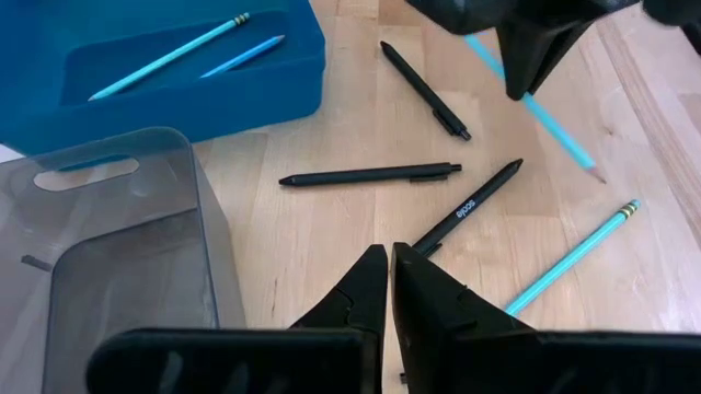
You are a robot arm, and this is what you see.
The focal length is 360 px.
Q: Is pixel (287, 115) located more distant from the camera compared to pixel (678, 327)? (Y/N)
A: Y
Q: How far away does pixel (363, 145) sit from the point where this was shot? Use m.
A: 0.303 m
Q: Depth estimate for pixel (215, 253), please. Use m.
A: 0.190 m
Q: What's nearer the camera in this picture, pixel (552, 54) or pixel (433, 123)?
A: pixel (552, 54)
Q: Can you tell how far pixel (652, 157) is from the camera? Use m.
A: 0.296 m
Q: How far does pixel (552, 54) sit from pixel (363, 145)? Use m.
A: 0.151 m
